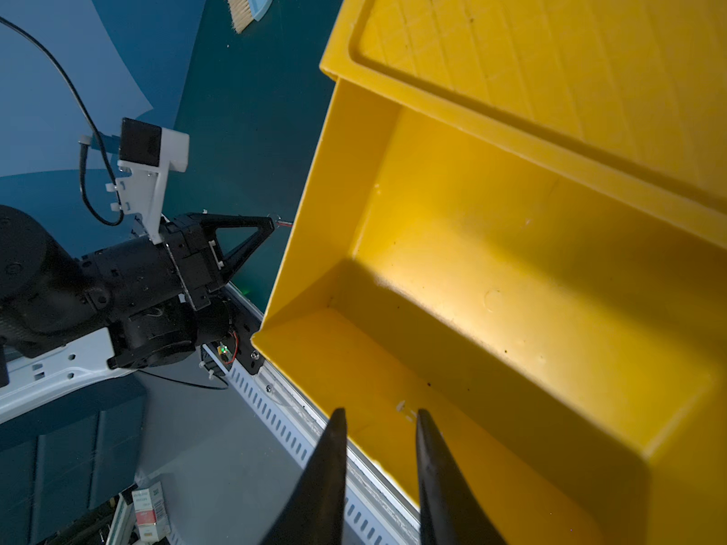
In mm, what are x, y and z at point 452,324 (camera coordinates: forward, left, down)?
(174, -51, 27)

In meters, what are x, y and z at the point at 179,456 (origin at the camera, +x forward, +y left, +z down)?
(0.598, 0.345, 0.322)

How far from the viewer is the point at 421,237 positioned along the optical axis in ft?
0.58

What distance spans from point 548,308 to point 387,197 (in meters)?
0.10

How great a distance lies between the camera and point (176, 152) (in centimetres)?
25.1

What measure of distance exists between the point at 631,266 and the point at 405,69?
122mm

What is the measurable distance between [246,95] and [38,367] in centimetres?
39.6

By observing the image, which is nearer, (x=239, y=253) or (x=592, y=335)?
(x=592, y=335)

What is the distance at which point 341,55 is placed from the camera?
116 mm

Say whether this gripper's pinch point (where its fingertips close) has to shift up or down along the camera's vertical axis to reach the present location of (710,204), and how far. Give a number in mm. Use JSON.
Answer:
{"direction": "up", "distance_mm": 62}

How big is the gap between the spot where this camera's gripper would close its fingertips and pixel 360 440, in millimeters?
47

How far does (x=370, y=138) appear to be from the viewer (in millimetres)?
165

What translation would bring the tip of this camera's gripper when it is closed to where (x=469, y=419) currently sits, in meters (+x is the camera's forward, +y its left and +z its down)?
(0.075, -0.056, 0.029)

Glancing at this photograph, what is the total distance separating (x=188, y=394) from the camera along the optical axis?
574 millimetres

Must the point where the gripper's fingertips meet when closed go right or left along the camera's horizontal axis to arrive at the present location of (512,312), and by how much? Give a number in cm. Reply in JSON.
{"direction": "right", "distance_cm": 7.4}

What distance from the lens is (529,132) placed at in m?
0.09

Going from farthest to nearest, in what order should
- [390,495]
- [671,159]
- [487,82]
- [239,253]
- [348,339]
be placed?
[390,495], [239,253], [348,339], [487,82], [671,159]

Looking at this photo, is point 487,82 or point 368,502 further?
point 368,502

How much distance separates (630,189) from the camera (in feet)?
0.25

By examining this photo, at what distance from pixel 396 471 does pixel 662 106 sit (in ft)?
0.47

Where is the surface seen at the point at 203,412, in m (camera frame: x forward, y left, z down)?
(0.554, 0.280, 0.228)

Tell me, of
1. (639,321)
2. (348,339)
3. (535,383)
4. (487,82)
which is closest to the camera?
(487,82)

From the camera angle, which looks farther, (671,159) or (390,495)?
(390,495)

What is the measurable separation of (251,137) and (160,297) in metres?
0.28

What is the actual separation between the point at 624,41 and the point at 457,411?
16.4cm

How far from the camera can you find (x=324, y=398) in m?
0.15

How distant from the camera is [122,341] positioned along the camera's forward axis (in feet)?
1.15
